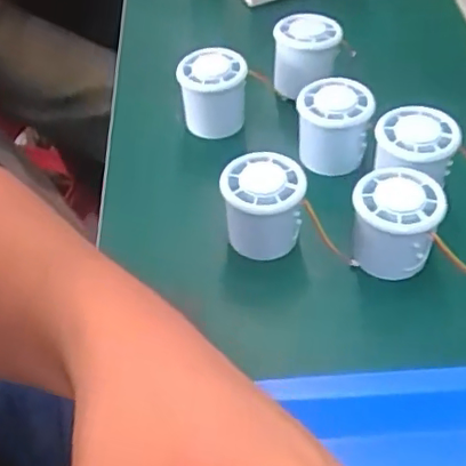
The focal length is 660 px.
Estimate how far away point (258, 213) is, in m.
0.434
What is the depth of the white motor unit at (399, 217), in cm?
44.5
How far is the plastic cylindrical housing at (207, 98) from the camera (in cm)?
56.1
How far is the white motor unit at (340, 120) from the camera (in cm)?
51.7
